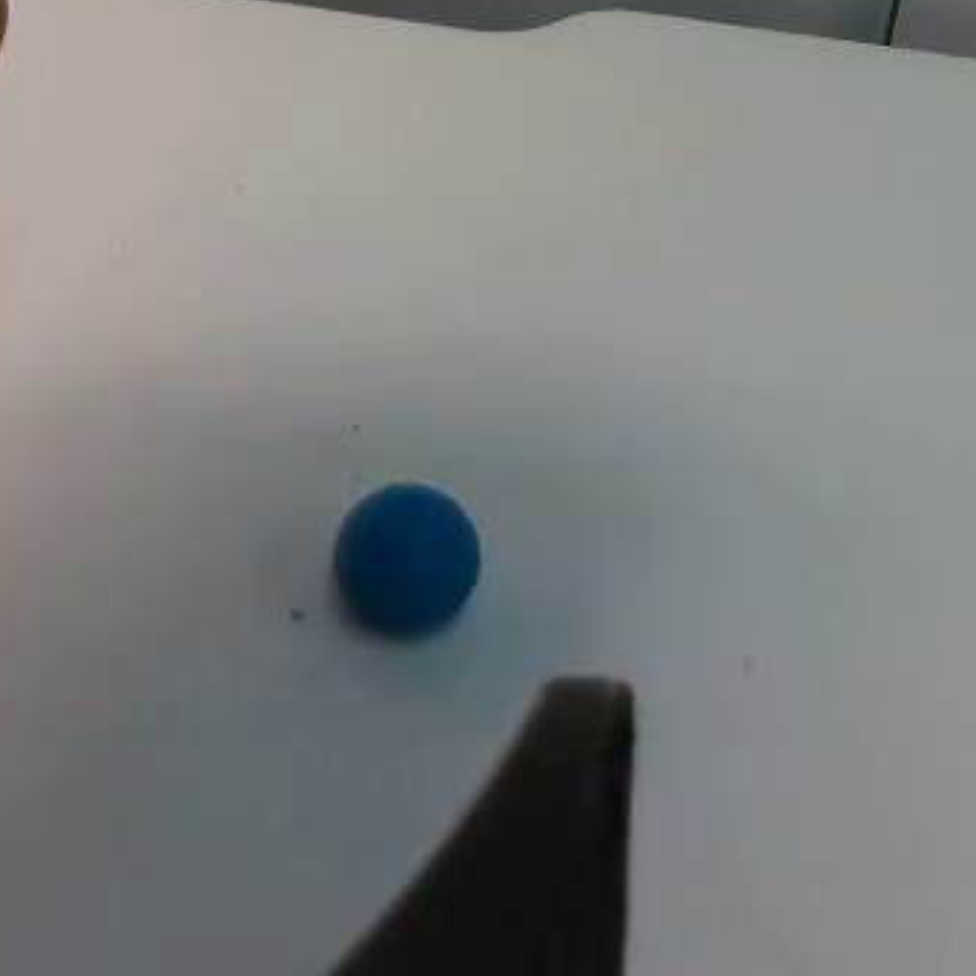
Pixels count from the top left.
Input: Can you tell how far the ball is from the camera? A rough figure will do.
Output: 0.51 metres.
Input: The ball — how wide is it in reality? A rough figure will do.
Output: 0.04 metres.
